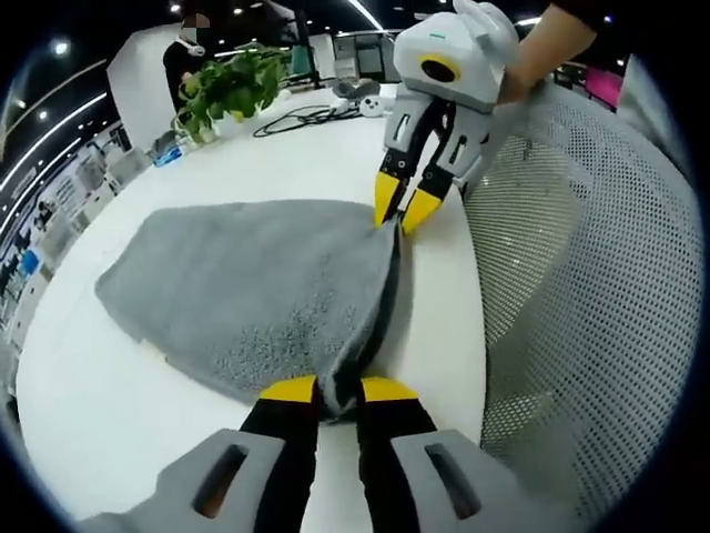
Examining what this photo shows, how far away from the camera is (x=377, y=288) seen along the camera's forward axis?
0.491 feet

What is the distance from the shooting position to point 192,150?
24.05 inches

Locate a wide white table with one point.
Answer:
(133, 443)

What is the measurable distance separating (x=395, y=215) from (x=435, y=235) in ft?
0.134

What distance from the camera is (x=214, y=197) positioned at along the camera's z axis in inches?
11.99

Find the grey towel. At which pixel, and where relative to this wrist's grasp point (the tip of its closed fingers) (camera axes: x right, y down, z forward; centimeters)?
(255, 289), offset (-6.4, -3.7, 3.7)

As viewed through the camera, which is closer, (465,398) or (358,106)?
(465,398)

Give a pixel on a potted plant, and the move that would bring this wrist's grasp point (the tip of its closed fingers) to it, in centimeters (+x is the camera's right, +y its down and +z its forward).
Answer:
(226,89), offset (-32.5, -54.2, 30.9)

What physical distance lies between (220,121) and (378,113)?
1.656ft

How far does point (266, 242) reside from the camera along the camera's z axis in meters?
0.194

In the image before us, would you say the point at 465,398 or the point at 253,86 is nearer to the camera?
the point at 465,398

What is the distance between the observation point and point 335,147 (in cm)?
36.7

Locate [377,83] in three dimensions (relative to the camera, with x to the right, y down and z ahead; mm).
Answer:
(96, -590, 569)

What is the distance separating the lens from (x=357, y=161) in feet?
1.028

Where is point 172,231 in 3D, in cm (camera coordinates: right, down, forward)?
(-21.3, -4.7, 22.6)

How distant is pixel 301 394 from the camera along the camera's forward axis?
8.7 centimetres

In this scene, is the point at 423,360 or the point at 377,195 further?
the point at 377,195

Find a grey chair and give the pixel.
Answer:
(588, 289)

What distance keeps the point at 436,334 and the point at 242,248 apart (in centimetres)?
17.0

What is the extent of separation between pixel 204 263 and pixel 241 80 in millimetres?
584

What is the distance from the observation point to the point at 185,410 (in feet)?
0.370
